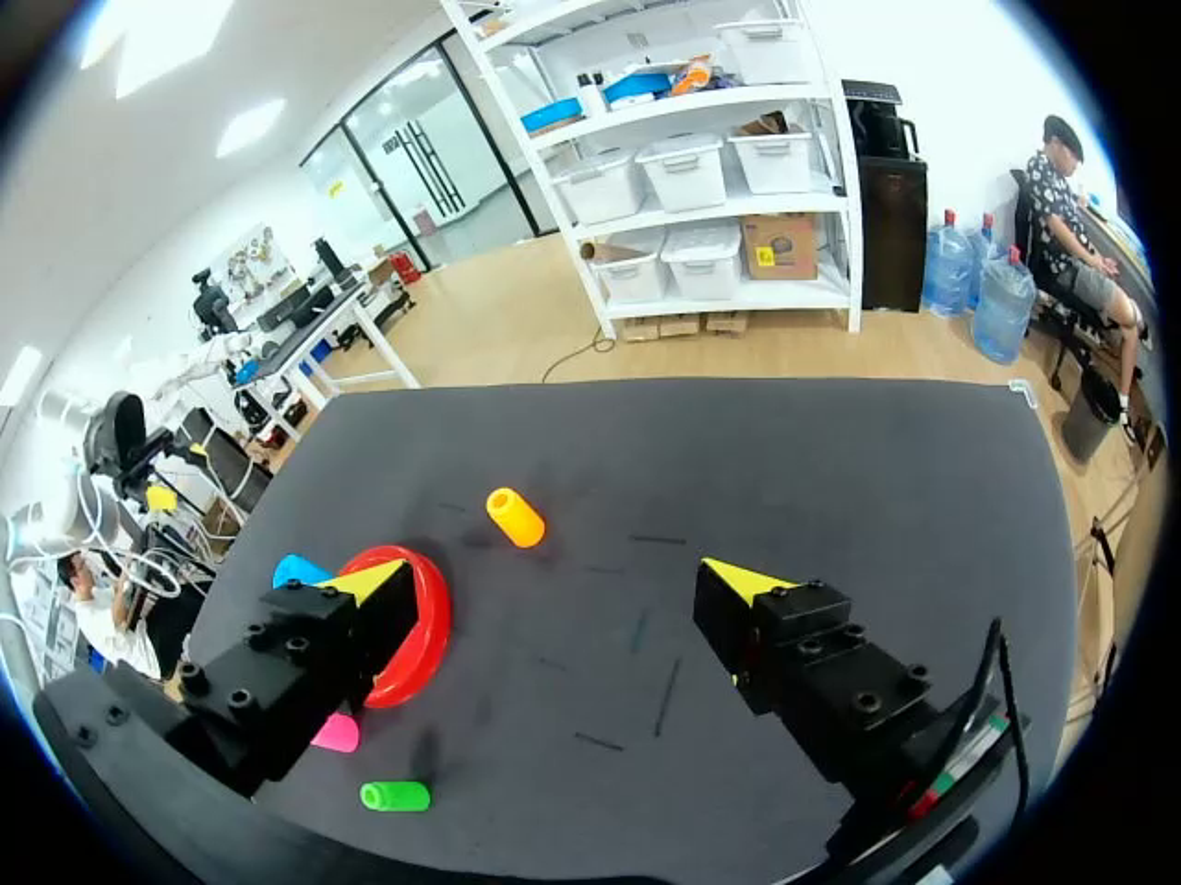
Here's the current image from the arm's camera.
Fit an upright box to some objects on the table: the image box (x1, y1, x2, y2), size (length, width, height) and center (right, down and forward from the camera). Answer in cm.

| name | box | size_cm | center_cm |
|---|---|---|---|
| orange plastic cup | [487, 489, 546, 548] | [2.9, 2.8, 5.4] | [-5.8, 6.7, 32.3] |

